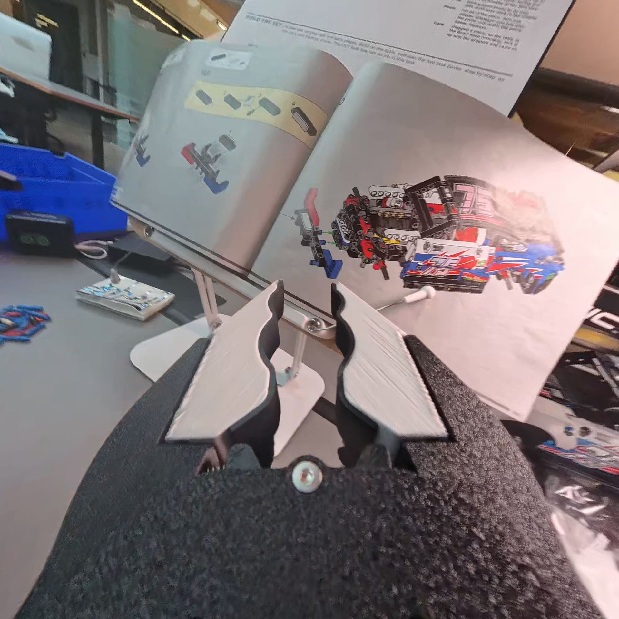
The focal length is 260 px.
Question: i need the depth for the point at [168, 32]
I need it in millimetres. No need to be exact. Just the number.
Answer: 4066

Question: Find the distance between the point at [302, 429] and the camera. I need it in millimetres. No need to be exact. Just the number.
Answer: 313

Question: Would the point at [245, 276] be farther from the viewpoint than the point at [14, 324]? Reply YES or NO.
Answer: NO

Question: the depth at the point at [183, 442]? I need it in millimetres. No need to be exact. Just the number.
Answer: 62

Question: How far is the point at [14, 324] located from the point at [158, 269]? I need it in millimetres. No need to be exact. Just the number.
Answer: 231

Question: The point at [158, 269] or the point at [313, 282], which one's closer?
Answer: point at [313, 282]

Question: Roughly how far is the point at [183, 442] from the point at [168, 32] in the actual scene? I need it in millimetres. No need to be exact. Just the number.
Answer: 6313

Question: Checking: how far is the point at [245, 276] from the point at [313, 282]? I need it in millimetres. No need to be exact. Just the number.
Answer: 64

